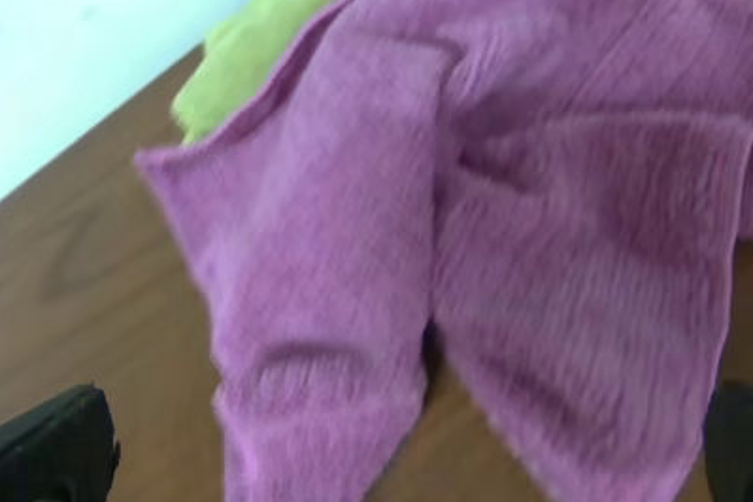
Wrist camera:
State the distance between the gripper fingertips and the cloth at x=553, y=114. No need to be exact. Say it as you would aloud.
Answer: one hundred thirty-seven millimetres
